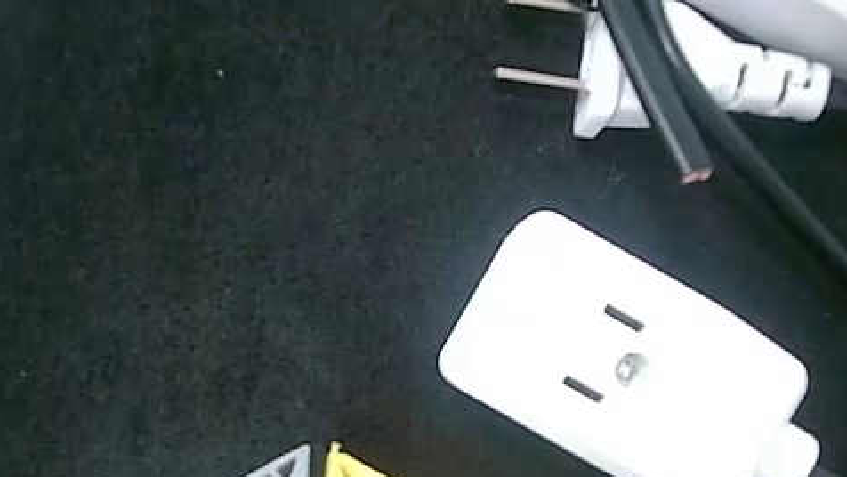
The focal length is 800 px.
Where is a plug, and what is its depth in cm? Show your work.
Position in the image: (582, 342)
Opposite edges: (479, 285), (808, 471)
Apparent span = √((808 - 479)² + (471 - 285)²) = 378 px
True span ≈ 5.4 cm
Distance from the camera = focal length × true span / apparent span = 800 × 5.4 / 378 = 11.4 cm
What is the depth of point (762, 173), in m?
0.128
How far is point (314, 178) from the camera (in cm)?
13.0
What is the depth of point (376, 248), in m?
0.130
